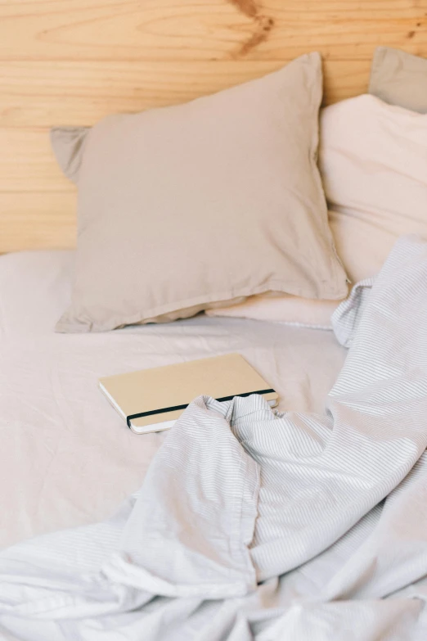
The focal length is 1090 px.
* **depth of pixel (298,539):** 122cm.
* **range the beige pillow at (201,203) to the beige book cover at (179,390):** 33cm.
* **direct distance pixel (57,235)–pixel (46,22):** 39cm.
